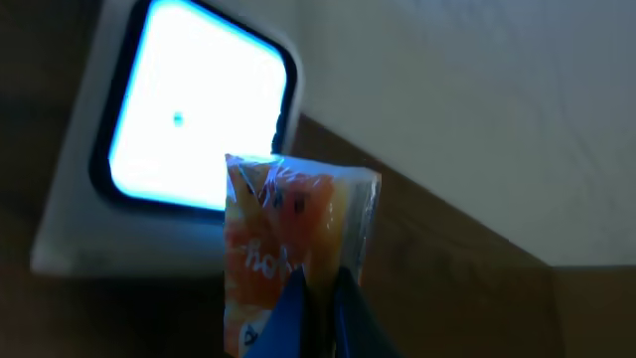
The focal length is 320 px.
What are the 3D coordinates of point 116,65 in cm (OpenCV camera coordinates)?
(-6.6, -3.7, 10.6)

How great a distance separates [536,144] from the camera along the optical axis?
272mm

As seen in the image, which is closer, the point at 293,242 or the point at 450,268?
the point at 293,242

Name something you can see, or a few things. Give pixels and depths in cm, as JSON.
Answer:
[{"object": "small orange packet", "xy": [283, 234], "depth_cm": 8.8}, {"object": "white scanner", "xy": [70, 213], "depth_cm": 10.4}]

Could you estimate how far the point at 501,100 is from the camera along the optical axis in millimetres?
231

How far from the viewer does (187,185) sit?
12.7 centimetres

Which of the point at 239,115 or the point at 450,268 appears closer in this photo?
the point at 239,115

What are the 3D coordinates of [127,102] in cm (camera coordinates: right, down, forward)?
(-6.5, -2.6, 11.1)

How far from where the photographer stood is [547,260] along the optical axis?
61.0 centimetres

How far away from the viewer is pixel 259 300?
0.098 m

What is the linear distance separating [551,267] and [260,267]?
764 mm

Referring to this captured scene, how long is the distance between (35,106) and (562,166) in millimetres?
395

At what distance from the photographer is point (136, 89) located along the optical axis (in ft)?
0.368

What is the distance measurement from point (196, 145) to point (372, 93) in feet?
0.509

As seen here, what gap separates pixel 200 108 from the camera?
0.419ft

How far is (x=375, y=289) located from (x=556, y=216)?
0.288m

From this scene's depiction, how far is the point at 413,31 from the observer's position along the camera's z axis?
189mm

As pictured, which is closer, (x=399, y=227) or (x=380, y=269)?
(x=380, y=269)
